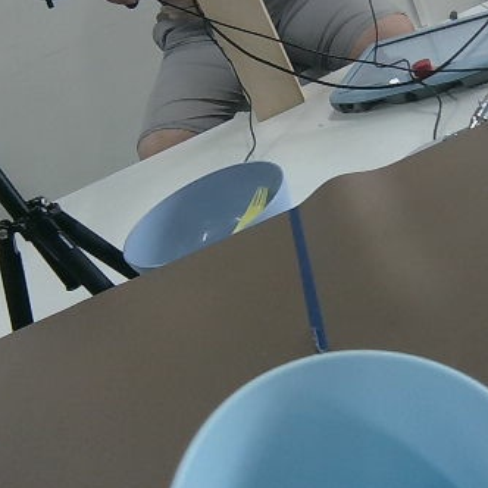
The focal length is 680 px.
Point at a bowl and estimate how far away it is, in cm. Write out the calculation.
Pixel: (196, 216)
Endpoints: (124, 249), (282, 175)
Size in pixels = √((282 - 124)² + (249 - 175)²) = 174 px
Actual size ≈ 19.3 cm
Distance from the camera = focal length × actual size / size in pixels = 680 × 19.3 / 174 = 75.4 cm
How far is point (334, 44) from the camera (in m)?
1.363
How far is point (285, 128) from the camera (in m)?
1.131
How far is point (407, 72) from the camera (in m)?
1.024
